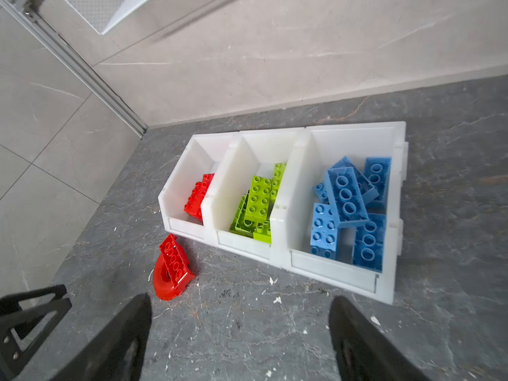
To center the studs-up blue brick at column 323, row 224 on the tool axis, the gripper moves 0.11 meters right and 0.10 meters down.
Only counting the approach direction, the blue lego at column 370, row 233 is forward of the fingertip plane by 0.15 meters.
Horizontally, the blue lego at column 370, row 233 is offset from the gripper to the right.
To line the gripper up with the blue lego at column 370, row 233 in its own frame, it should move 0.16 meters right and 0.10 meters down.
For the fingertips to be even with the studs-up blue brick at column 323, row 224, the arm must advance 0.17 meters.
